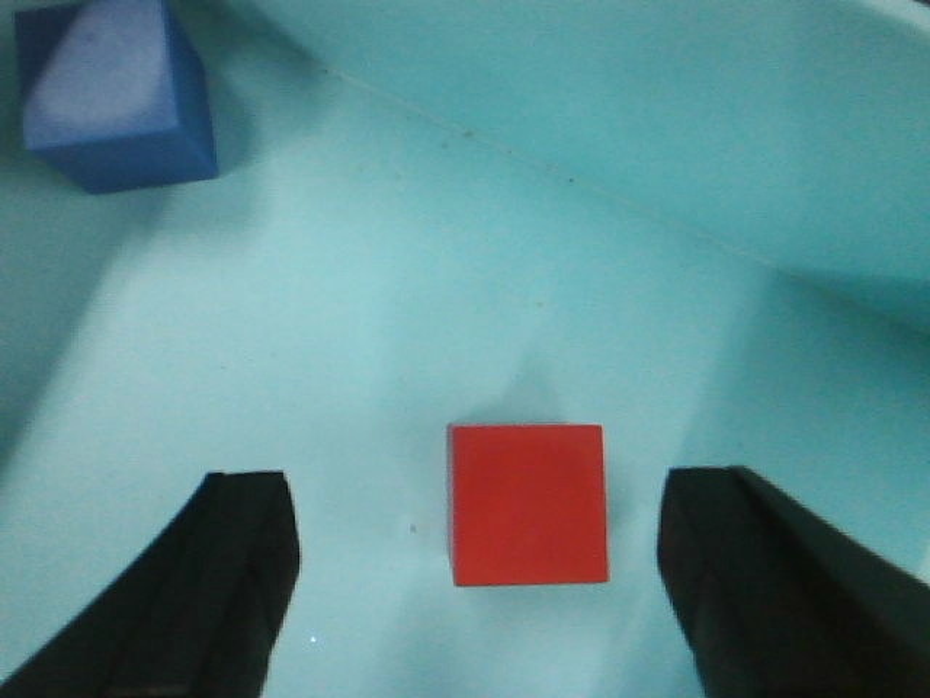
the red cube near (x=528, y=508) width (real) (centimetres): 4
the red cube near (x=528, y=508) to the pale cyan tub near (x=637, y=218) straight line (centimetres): 10
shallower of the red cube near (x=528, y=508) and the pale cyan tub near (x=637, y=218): red cube
